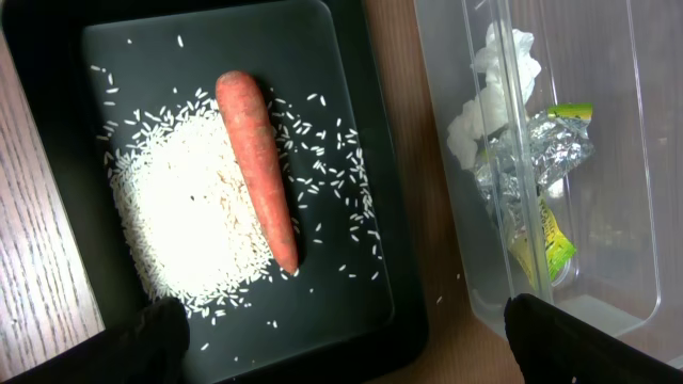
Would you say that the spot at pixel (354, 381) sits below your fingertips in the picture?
Yes.

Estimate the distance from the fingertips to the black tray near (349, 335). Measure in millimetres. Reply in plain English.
The black tray near (349, 335) is located 188 mm from the end effector's fingertips.

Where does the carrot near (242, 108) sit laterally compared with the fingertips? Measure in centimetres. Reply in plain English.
Lining my fingers up with the carrot near (242, 108) takes a sideways move of 6.3 cm left.

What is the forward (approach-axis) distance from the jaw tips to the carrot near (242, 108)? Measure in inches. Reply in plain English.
Along where the gripper points, the separation between its tips and the carrot near (242, 108) is 5.7 in.

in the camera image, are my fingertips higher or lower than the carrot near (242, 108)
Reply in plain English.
The fingertips are lower in the camera image.

